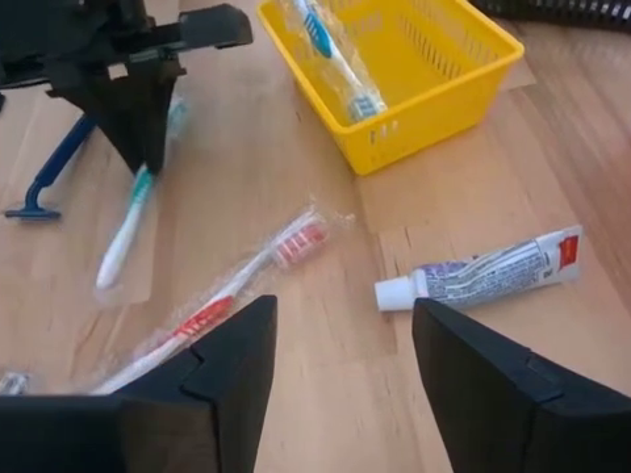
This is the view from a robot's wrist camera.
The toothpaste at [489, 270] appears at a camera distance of 20.6 centimetres.
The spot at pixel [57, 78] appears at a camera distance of 25.3 centimetres.
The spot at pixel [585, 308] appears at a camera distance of 20.8 centimetres.
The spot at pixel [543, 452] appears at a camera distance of 5.7 centimetres.
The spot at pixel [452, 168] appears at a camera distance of 26.7 centimetres.
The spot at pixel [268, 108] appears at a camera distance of 33.2 centimetres.
